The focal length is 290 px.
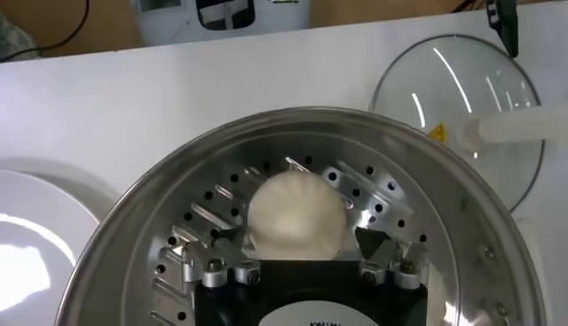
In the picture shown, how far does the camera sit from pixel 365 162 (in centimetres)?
25.1

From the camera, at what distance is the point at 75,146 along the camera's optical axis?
1.160 ft

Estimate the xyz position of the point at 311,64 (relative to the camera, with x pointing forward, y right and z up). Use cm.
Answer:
(40.5, 3.3, 14.0)

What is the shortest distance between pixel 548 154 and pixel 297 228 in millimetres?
489

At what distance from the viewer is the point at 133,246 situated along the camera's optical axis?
215 millimetres

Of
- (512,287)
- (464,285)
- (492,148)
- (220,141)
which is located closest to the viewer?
(220,141)

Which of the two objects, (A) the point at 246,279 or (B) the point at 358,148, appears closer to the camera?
(A) the point at 246,279

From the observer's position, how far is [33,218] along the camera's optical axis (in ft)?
1.10

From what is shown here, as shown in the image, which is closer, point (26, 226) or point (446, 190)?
point (446, 190)

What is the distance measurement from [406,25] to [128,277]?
0.47m

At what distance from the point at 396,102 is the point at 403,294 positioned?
1.113 ft

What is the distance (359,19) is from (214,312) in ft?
4.38

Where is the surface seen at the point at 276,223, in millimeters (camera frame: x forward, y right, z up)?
(199, -7, -41)

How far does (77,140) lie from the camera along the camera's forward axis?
0.35 metres

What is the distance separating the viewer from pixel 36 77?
0.35 m

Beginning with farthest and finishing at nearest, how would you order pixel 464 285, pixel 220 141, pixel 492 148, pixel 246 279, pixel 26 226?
pixel 492 148, pixel 26 226, pixel 464 285, pixel 220 141, pixel 246 279

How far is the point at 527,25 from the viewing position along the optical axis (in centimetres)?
46.1

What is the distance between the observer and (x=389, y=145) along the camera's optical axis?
0.23 m

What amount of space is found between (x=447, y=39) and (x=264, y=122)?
0.41 meters

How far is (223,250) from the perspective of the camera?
0.16 m

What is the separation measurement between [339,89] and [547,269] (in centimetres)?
43.6

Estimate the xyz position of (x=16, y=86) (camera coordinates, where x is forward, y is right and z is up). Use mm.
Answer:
(345, -324, 93)

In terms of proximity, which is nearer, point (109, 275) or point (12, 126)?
point (109, 275)
